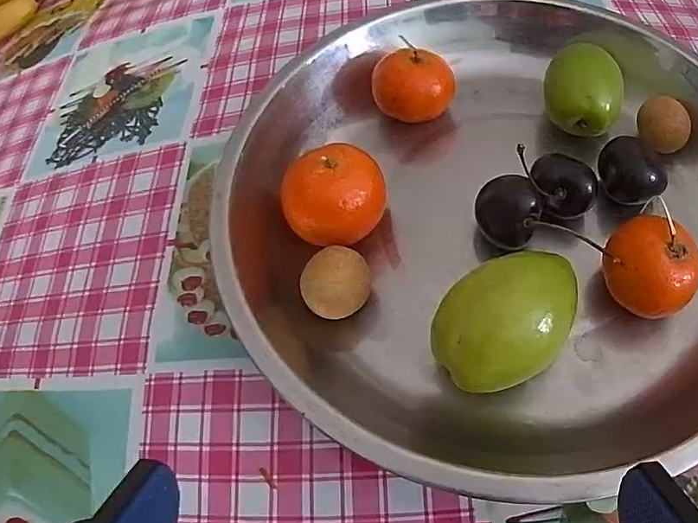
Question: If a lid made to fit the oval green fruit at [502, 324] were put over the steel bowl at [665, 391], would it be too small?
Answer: yes

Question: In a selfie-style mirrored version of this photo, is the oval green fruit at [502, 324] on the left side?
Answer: yes

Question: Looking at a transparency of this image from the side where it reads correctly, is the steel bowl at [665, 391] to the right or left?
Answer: right

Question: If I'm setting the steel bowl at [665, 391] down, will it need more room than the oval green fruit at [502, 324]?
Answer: yes

